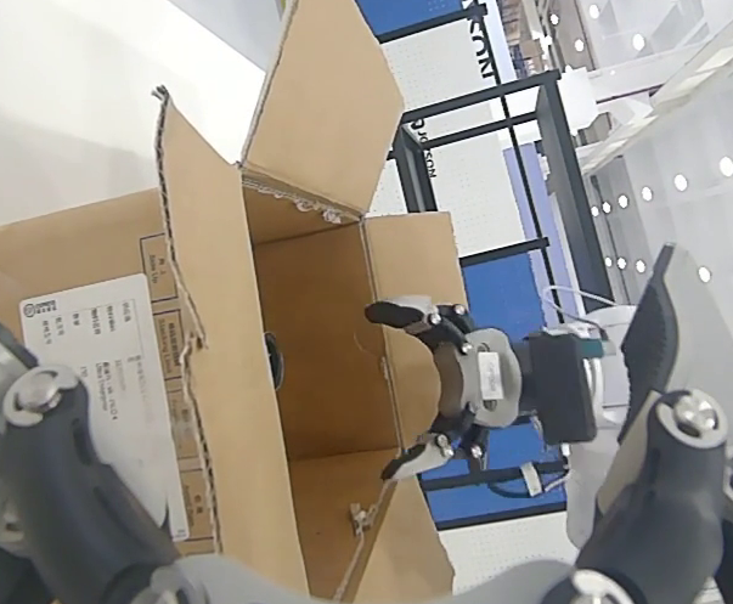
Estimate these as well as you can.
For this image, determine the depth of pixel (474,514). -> 3.17 meters, roughly.
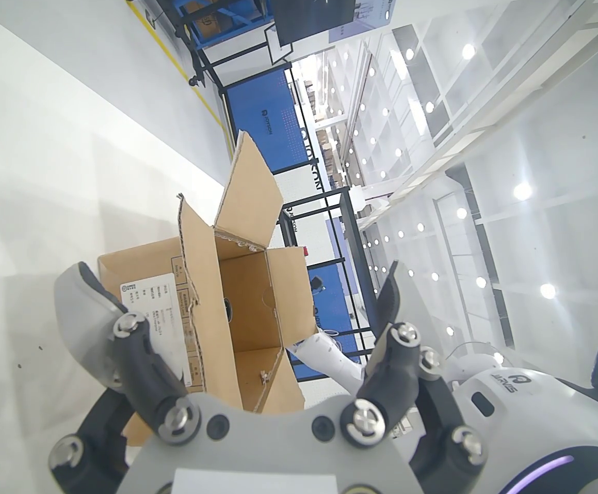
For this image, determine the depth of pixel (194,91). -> 2.56 meters, roughly.
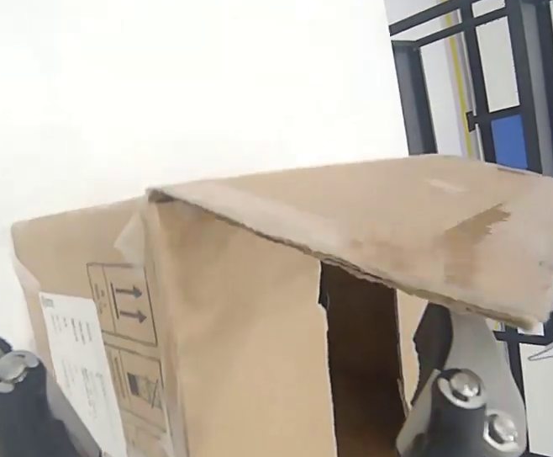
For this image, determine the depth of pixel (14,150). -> 0.24 meters, roughly.
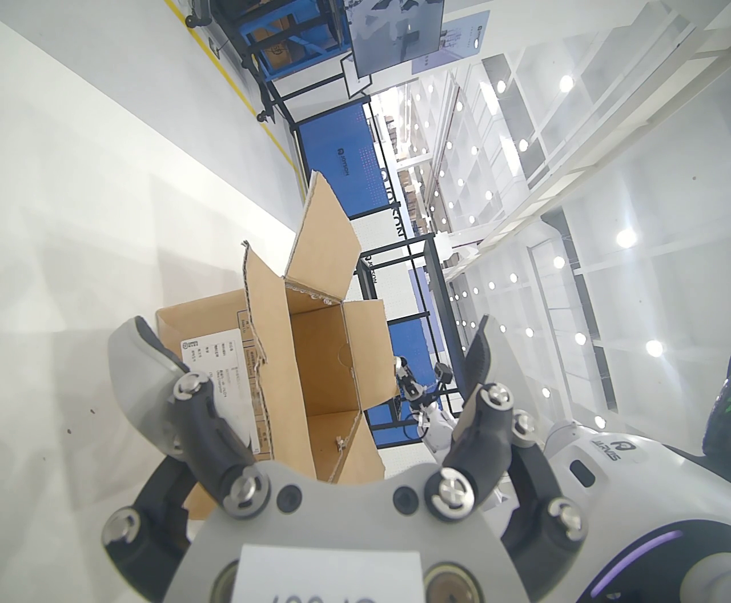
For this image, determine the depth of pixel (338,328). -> 0.57 meters, roughly.
